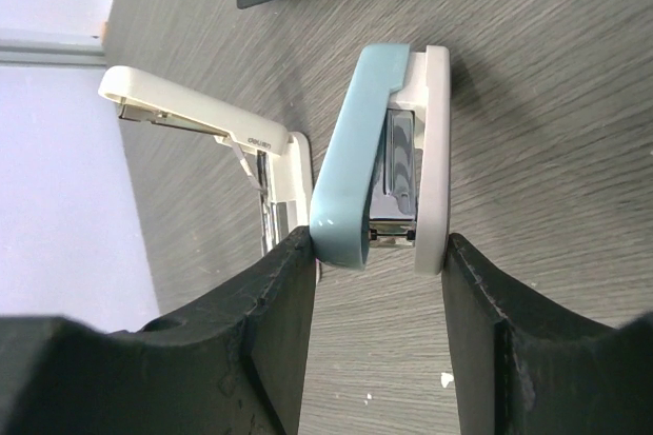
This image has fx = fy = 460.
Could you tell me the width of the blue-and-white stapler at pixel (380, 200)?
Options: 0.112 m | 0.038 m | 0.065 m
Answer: 0.038 m
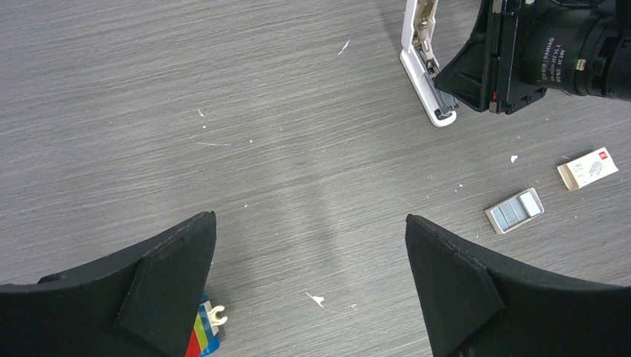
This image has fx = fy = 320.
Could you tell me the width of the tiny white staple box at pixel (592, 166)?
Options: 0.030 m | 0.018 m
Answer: 0.030 m
